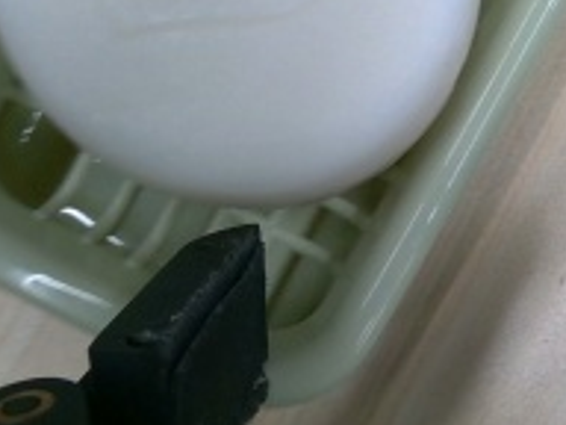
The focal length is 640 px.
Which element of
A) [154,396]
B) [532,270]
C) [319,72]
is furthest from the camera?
[532,270]

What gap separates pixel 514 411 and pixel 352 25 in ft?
0.299

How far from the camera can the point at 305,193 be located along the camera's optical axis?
0.312ft

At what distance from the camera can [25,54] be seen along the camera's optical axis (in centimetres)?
9.7

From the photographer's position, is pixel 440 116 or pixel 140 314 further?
pixel 440 116

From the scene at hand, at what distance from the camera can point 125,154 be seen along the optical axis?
3.78 inches

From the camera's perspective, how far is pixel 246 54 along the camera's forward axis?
0.091 metres

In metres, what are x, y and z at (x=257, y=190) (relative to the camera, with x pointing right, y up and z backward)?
(-0.003, 0.003, -0.095)

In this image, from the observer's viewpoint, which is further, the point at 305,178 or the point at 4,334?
the point at 4,334

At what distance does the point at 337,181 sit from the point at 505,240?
5.4 centimetres

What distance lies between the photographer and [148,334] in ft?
0.234

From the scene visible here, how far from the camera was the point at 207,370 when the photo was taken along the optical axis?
0.253 feet

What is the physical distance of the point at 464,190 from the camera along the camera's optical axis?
131 millimetres

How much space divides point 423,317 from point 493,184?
32mm

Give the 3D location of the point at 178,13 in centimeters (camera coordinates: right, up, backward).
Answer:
(-1.3, 2.7, -9.2)

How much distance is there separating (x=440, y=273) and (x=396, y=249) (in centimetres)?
3.2

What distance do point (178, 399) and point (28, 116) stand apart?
0.262ft

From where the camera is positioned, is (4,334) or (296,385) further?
(4,334)

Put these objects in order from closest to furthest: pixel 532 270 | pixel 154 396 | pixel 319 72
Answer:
pixel 154 396
pixel 319 72
pixel 532 270

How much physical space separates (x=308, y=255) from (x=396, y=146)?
0.042 meters

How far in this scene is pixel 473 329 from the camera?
13.2cm

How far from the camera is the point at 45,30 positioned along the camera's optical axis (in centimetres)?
9.5

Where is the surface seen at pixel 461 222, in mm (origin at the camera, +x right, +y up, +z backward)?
(38, -2, -132)
